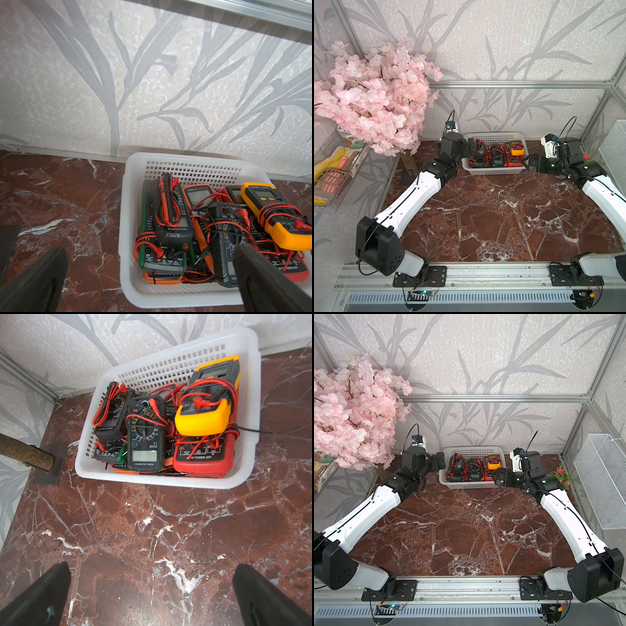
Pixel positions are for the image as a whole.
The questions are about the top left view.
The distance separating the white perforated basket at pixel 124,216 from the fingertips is 22 centimetres.
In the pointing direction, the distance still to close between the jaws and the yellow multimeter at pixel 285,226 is 14 centimetres.
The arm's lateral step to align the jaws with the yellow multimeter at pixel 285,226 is 22 centimetres right.
